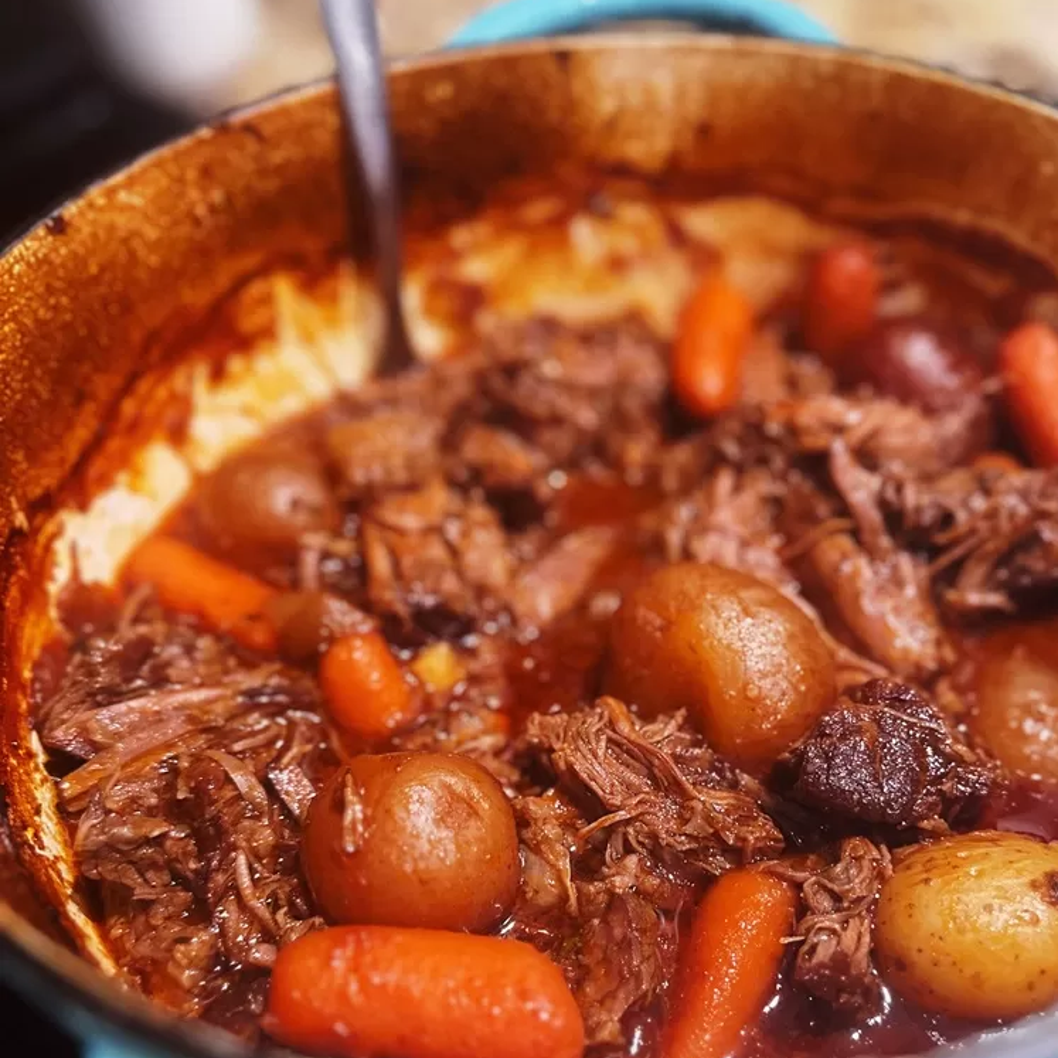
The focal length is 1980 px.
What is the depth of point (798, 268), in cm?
51.4
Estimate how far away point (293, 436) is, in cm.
49.3
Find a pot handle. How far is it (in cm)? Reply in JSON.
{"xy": [639, 7], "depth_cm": 50.0}
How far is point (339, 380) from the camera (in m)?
0.505
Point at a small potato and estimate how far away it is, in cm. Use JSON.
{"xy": [993, 925], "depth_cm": 36.3}
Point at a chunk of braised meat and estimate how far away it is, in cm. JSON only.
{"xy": [187, 799], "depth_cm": 39.8}
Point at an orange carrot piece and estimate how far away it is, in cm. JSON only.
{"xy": [428, 1003], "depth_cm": 34.5}
